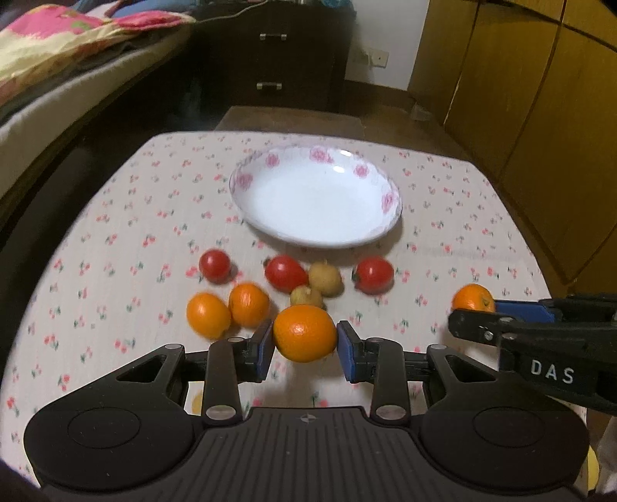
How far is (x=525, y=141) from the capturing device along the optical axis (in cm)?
63.1

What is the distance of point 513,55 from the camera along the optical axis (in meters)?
0.568

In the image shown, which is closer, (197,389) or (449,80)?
(197,389)

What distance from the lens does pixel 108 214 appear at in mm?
282

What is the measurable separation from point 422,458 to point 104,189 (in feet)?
1.392

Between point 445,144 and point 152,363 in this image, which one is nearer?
point 152,363

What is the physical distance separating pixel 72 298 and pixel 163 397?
23.7 centimetres

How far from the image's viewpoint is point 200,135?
42.6cm

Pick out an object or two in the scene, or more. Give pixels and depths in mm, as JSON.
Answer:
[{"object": "empty plate", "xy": [389, 201], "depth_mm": 314}]

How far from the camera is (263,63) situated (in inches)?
34.10

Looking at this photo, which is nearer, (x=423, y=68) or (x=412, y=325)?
(x=412, y=325)

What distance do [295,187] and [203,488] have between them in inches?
13.08

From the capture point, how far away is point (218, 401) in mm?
67

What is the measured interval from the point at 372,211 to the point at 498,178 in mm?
761

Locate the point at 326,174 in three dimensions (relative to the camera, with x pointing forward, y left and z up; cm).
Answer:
(36.5, -2.4, 11.3)

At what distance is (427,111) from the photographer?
1.182 metres

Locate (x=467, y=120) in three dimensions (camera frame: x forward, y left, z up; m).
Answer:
(0.894, -0.616, 0.543)

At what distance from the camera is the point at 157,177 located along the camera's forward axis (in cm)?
34.0
